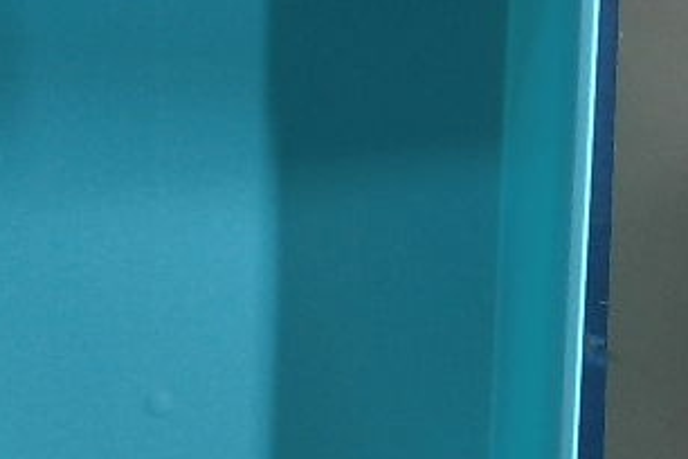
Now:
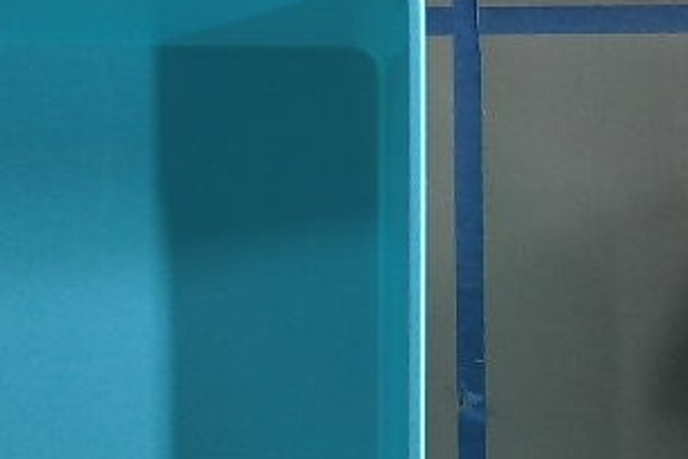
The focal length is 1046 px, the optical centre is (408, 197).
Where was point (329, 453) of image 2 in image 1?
[439, 393]
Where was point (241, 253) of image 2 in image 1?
[354, 177]
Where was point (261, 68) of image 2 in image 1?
out of view
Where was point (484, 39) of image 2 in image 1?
out of view
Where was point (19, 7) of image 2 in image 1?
out of view
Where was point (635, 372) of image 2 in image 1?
out of view
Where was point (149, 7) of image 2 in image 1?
out of view
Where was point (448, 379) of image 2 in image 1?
hidden
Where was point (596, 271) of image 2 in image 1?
out of view
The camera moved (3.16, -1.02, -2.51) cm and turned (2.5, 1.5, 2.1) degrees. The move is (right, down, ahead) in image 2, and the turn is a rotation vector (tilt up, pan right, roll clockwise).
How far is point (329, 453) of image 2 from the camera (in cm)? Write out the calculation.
Same point in image 1: (439, 393)
Lens distortion: small
Corrected for the turn = (439, 393) rotated by (-2.5, -1.5, -2.1) degrees = (420, 440)
Parallax in x = 420 - 329 = 91 px
Pixels from centre = 420 - 408 = 12 px
Depth = (focal length * move right - pixels from centre * move ahead) / parallax = (1046 * 3.16 - 12 * (-2.51)) / 91 = (3305.36 - (-30.12)) / 91 = 3335.48 / 91 = 36.7 cm
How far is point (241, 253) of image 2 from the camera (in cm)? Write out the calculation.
Same point in image 1: (354, 177)
Lens distortion: small
Corrected for the turn = (354, 177) rotated by (-2.5, -1.5, -2.1) degrees = (327, 225)
Parallax in x = 327 - 241 = 86 px
Pixels from centre = 327 - 408 = -81 px
Depth = (focal length * move right - pixels from centre * move ahead) / parallax = (1046 * 3.16 - (-81) * (-2.51)) / 86 = (3305.36 - 203.31) / 86 = 3102.05 / 86 = 36.1 cm
